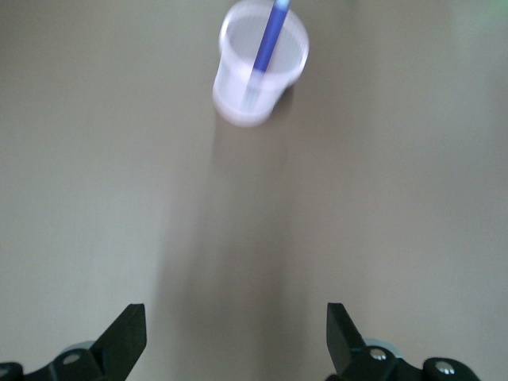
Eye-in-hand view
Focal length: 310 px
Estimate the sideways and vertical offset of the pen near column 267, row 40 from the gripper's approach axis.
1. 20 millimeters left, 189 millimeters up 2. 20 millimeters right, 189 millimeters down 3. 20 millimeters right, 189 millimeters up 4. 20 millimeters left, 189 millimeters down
3
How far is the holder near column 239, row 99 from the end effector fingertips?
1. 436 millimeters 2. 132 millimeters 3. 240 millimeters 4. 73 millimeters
3
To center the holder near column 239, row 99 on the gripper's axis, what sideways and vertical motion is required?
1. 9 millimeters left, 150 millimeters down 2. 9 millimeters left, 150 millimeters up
2
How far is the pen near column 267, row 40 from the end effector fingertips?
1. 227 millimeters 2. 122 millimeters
1
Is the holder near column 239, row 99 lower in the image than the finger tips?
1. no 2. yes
1
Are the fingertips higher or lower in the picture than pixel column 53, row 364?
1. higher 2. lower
1
